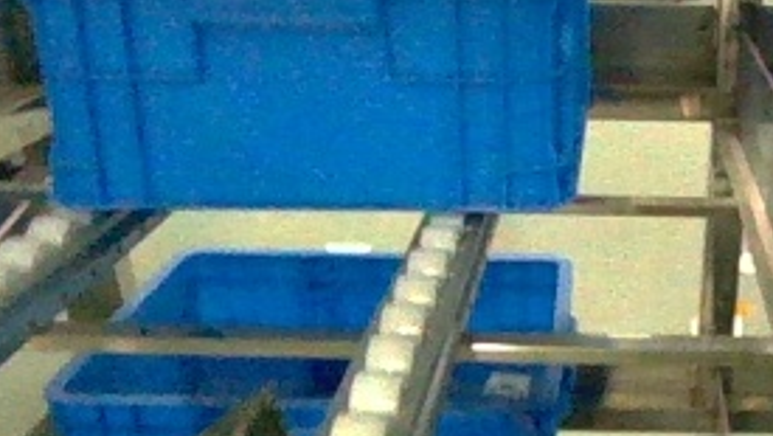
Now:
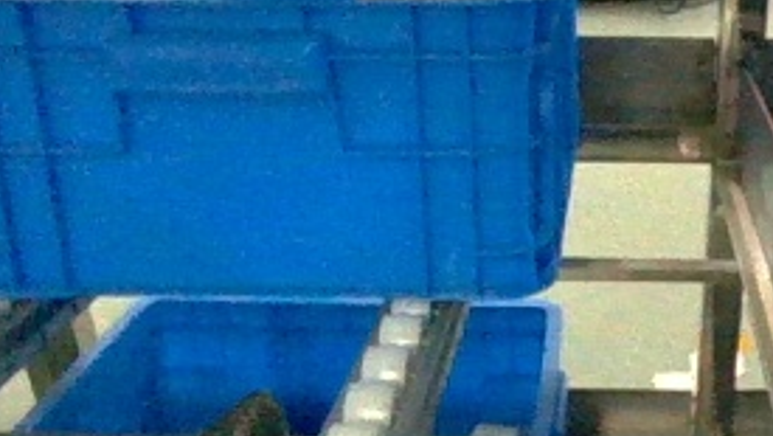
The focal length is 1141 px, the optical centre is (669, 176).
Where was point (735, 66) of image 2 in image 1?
[733, 29]
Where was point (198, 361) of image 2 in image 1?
[232, 309]
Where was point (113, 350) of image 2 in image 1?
[158, 293]
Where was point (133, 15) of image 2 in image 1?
out of view
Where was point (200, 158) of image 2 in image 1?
[265, 85]
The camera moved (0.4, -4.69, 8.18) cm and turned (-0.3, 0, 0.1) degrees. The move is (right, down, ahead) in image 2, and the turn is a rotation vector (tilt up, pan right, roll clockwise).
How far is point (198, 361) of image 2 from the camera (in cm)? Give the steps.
Same point in image 1: (232, 309)
Lens distortion: small
Corrected for the turn = (232, 309) rotated by (0.3, 0, -0.1) degrees = (232, 304)
Disparity in y = 304 - 361 = -57 px
Pixels from centre = 304 - 176 = 128 px
Depth = (focal length × move down - pixels from centre × move ahead) / disparity = (1141 × (-4.69) - 128 × 8.18) / (-57) = (-5351.29 - 1047.04) / (-57) = -6398.33 / (-57) = 112.3 cm
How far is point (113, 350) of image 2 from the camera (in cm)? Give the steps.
Same point in image 1: (158, 293)
Lens distortion: small
Corrected for the turn = (158, 293) rotated by (0.3, 0, -0.1) degrees = (158, 288)
Disparity in y = 288 - 350 = -62 px
Pixels from centre = 288 - 176 = 112 px
Depth = (focal length × move down - pixels from centre × move ahead) / disparity = (1141 × (-4.69) - 112 × 8.18) / (-62) = (-5351.29 - 916.16) / (-62) = -6267.45 / (-62) = 101.1 cm
